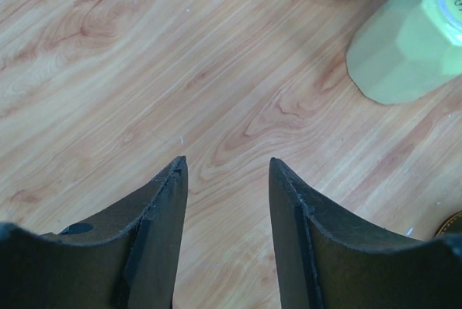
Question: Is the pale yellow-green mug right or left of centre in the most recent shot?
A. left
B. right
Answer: B

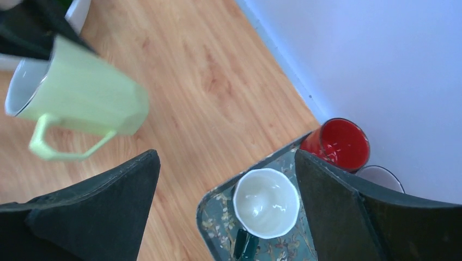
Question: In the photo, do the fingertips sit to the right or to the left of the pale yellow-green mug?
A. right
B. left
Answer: A

